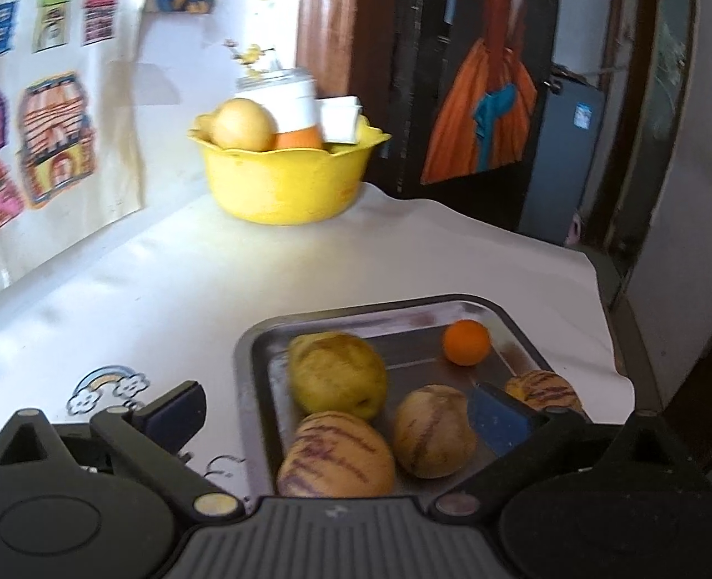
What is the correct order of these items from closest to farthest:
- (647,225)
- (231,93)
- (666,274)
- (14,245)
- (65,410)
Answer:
(65,410) < (14,245) < (231,93) < (666,274) < (647,225)

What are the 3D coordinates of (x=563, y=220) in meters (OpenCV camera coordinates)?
(0.987, -0.324, 1.759)

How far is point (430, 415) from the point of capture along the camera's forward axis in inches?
7.72

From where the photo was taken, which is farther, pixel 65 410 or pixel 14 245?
pixel 14 245

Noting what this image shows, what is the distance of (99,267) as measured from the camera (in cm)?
33.3

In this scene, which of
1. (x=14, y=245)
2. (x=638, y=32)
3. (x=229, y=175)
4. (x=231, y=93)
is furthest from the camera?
(x=638, y=32)

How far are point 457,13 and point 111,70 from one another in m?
0.677

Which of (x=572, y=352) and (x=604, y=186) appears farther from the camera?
(x=604, y=186)

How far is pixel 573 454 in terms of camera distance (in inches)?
3.25

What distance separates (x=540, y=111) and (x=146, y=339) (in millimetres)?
1362

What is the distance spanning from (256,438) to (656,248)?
154.3 cm

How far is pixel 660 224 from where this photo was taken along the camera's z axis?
119.5 cm

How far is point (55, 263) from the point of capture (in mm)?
294

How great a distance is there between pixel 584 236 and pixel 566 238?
1.481ft

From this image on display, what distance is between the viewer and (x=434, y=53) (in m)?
0.678

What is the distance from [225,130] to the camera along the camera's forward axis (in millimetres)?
329

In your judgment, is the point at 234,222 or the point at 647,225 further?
the point at 647,225

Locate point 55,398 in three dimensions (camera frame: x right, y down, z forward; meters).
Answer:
(-0.194, 0.072, 0.208)

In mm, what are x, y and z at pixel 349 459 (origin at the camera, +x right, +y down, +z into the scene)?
(-2, 71, 162)

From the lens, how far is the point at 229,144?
1.112ft

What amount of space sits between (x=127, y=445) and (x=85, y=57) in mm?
345

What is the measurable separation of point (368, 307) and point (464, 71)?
27.98 inches

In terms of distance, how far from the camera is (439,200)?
3.104 ft
